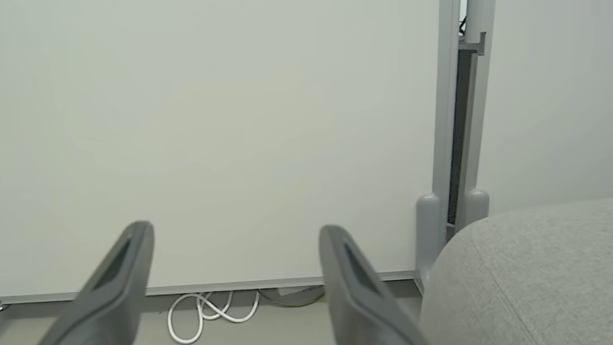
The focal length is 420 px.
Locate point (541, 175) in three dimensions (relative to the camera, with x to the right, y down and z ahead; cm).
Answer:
(40.0, 0.8, 78.5)

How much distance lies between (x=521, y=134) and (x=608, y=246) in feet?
1.301

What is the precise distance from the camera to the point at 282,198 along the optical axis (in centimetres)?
78.2

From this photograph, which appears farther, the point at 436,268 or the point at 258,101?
the point at 258,101

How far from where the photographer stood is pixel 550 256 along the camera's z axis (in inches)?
15.59

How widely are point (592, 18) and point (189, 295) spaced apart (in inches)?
34.68

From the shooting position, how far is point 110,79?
690 mm

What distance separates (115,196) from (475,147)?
25.84 inches

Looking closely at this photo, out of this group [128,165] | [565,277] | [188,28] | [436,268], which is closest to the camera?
[565,277]

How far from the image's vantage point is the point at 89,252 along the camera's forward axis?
2.649 ft

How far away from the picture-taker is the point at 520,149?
0.766 metres

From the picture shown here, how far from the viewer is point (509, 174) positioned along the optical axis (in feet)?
2.573

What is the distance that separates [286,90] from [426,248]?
400 millimetres

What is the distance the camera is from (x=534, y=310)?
34.8cm

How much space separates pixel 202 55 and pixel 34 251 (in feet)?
1.818

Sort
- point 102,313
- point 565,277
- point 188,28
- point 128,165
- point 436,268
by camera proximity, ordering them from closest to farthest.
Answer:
point 102,313 < point 565,277 < point 436,268 < point 188,28 < point 128,165

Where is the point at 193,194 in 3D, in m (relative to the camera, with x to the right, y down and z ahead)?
(-0.214, 0.041, 0.770)

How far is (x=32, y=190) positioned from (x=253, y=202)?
0.441 metres

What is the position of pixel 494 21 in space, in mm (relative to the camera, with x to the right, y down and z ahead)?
(275, -222, 690)

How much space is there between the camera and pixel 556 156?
772 millimetres

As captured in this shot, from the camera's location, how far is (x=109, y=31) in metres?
0.663

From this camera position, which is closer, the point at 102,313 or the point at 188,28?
the point at 102,313

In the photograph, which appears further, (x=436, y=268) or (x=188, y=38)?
(x=188, y=38)
